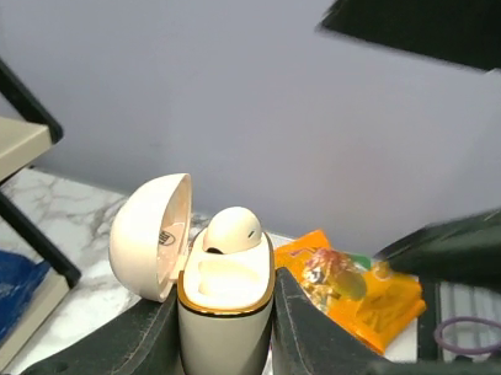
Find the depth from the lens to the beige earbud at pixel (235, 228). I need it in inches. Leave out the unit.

5.1

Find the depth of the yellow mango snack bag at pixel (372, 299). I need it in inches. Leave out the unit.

22.2

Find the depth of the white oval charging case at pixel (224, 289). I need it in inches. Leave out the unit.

4.4

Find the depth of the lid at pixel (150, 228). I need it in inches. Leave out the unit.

4.1

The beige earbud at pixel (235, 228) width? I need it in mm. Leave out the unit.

15

